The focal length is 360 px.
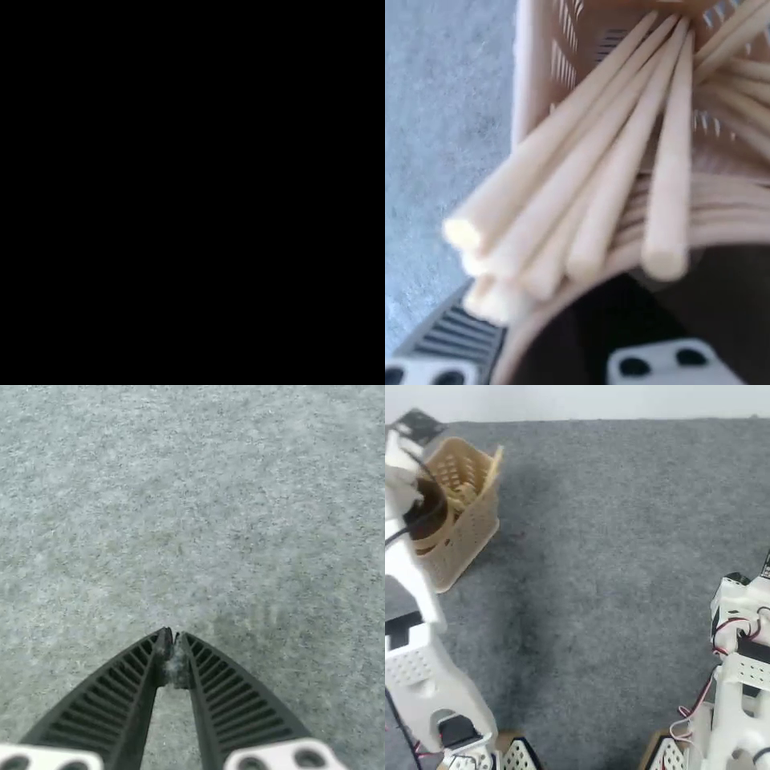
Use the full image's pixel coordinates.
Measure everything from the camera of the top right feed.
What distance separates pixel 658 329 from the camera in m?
0.087

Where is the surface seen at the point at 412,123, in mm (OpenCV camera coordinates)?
(-122, -51, 268)

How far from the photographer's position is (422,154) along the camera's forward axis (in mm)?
272

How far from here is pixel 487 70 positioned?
9.88 inches

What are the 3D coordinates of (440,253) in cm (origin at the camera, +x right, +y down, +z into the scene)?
(-10.9, 4.8, 29.0)

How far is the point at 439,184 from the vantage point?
0.904 ft

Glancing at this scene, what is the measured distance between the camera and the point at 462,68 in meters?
0.255

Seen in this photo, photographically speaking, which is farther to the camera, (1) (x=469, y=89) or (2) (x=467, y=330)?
(1) (x=469, y=89)

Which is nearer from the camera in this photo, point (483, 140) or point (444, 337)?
point (444, 337)

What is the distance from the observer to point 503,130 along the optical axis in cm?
25.9

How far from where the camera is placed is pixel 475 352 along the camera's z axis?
80 mm

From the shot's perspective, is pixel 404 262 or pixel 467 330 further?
pixel 404 262

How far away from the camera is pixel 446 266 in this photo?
0.292 meters

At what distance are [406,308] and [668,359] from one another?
29.5cm

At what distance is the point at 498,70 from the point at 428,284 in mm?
180

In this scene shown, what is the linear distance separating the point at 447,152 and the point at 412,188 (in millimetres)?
41

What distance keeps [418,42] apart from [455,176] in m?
0.096
